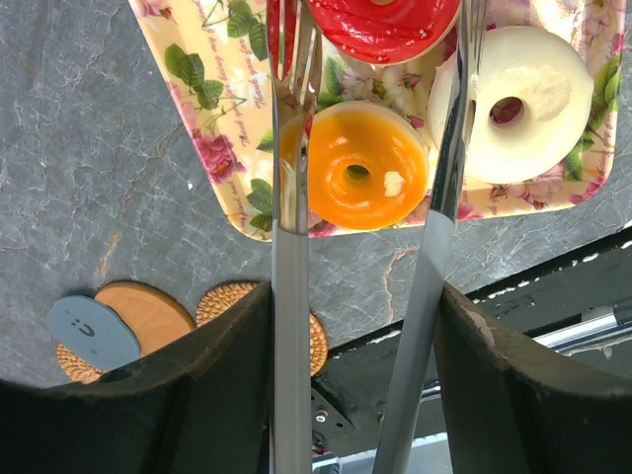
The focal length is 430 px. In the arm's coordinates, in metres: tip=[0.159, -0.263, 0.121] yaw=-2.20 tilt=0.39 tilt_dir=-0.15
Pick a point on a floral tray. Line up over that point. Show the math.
Floral tray: at (205, 34)
Where the gripper would land: (383, 198)
Gap right in the image ≈ -0.096 m
Gap up in the image ≈ 0.071 m
Image right, in the arm's axes = (cos(yaw), sin(yaw)) = (cos(-2.20), sin(-2.20)) = (-0.589, -0.808)
Image up, in the arm's axes = (-sin(yaw), cos(yaw)) = (0.808, -0.589)
Move = gap right × image right + gap up × image up = -0.096 × (-0.589, -0.808) + 0.071 × (0.808, -0.589) = (0.114, 0.036) m
Goal = tip + move = (0.159, -0.263) + (0.114, 0.036) = (0.273, -0.227) m
Length of the move = √(0.114² + 0.036²) = 0.120 m
Lined up already (within 0.02 m)? 0.120 ≥ 0.02, so no
